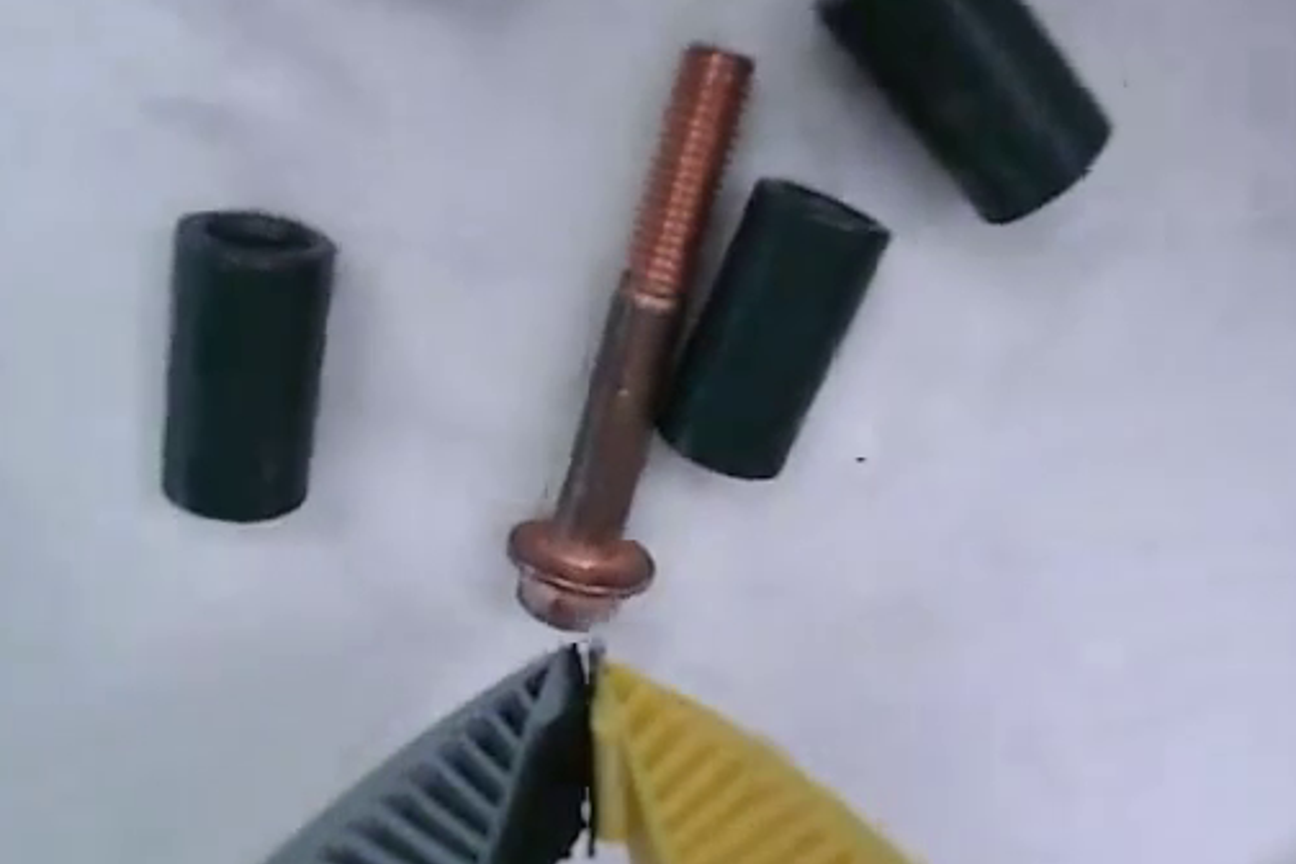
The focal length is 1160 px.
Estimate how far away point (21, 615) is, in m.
0.179
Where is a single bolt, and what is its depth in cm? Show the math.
Position in the image: (633, 369)
Opposite edges: (567, 627), (681, 55)
Apparent span = sqrt((681 - 567)^2 + (627 - 55)^2) = 583 px
Actual span: about 7.9 cm
Distance = focal length * actual span / apparent span = 1160 * 7.9 / 583 = 15.7 cm
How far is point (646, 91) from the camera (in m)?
0.148
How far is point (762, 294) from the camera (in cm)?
14.3
